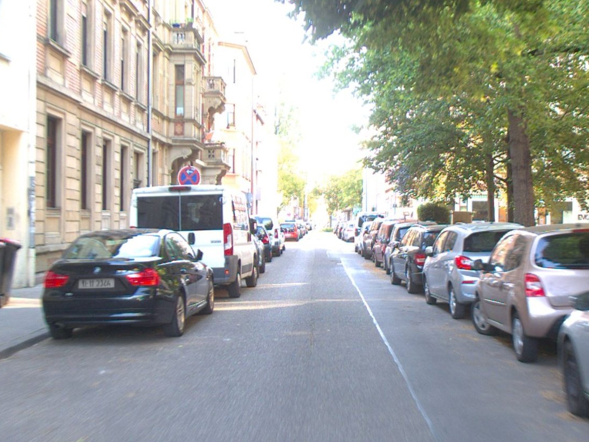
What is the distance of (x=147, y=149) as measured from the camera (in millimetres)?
30933

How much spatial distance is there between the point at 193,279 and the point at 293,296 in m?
4.99

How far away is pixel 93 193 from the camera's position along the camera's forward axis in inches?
940

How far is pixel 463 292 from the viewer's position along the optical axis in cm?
1364

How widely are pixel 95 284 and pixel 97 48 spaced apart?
47.4 feet

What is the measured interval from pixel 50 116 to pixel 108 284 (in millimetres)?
10103

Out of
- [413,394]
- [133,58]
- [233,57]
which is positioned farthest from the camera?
[233,57]

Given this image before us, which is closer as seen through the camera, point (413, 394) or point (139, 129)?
point (413, 394)

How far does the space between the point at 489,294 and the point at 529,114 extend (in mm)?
17292

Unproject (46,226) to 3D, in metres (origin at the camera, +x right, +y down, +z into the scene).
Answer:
(-5.45, 0.12, 19.30)

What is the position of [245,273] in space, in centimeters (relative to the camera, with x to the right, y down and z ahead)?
(-103, 106, 1831)

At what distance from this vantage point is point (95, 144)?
78.5ft

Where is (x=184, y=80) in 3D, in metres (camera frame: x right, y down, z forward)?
(-4.48, -5.47, 35.50)

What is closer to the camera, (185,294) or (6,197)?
(185,294)

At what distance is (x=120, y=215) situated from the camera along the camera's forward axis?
2689 centimetres

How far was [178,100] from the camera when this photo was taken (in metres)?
35.8

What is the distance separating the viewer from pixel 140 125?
2977 centimetres

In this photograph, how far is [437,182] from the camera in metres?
41.8

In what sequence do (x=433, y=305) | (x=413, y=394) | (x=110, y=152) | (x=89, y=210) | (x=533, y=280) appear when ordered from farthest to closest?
(x=110, y=152) > (x=89, y=210) > (x=433, y=305) > (x=533, y=280) > (x=413, y=394)

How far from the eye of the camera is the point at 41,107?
18884 millimetres

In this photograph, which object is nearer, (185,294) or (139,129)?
(185,294)

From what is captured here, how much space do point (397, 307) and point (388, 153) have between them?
76.7 feet

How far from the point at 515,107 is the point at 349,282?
12593mm
